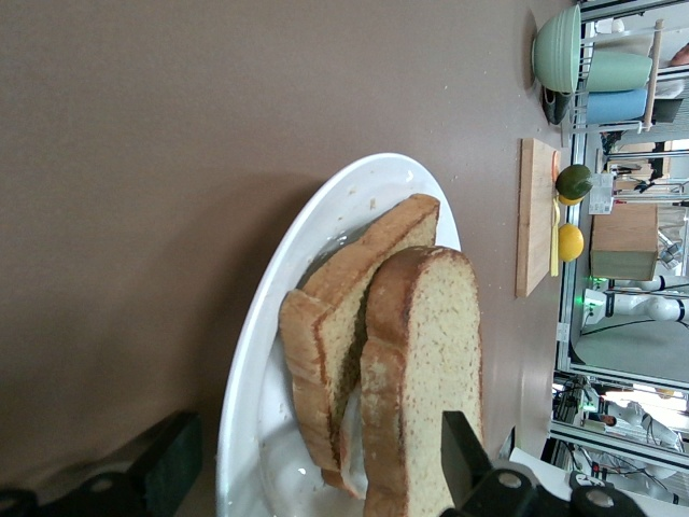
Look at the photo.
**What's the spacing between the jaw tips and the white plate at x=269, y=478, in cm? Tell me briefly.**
3.1 cm.

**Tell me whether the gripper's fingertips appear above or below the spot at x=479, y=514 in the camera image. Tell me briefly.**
In the camera image, the gripper's fingertips are above the spot at x=479, y=514.

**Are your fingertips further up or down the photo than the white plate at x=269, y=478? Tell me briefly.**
In the photo, the fingertips appear further up.

